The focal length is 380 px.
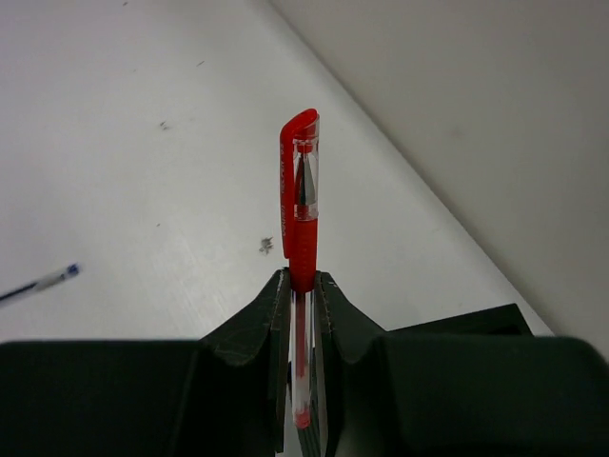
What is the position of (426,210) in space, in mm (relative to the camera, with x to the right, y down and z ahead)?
(170, -22, 506)

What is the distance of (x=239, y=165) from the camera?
1.504 ft

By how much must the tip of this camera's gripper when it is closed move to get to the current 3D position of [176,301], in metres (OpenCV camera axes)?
(-0.119, 0.050, 0.207)

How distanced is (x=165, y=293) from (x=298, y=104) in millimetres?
329

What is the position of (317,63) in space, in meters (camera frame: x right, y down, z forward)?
(0.026, -0.263, 0.601)

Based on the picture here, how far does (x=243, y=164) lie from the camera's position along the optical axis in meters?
0.46

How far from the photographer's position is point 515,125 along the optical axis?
0.41 meters

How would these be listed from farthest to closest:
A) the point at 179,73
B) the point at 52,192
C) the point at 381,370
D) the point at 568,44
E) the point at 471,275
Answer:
the point at 179,73 → the point at 471,275 → the point at 52,192 → the point at 568,44 → the point at 381,370

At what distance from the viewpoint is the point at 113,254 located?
362mm

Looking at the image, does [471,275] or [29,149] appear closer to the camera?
[29,149]

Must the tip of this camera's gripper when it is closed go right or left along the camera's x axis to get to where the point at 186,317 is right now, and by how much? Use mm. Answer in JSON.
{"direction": "left", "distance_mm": 107}

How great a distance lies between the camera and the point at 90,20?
515 mm

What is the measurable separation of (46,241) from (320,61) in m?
0.47

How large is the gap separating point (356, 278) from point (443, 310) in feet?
0.36

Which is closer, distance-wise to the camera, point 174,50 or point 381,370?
point 381,370

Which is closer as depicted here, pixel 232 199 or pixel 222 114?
pixel 232 199

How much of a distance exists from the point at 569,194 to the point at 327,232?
0.26 meters

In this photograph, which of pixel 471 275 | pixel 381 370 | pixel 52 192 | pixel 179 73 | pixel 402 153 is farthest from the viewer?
pixel 402 153

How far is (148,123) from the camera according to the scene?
1.486 ft

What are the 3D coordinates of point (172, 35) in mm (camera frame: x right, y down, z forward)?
(-188, -280, 544)

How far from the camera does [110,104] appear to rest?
1.483ft

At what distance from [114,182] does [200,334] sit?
19.0cm

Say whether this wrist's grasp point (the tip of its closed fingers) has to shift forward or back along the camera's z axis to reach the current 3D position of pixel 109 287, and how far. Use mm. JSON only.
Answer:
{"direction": "forward", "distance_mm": 197}

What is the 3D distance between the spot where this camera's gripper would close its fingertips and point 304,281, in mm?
13

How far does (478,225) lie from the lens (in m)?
0.49

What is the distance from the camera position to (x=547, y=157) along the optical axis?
0.39 metres

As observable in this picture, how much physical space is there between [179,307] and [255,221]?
0.13 metres
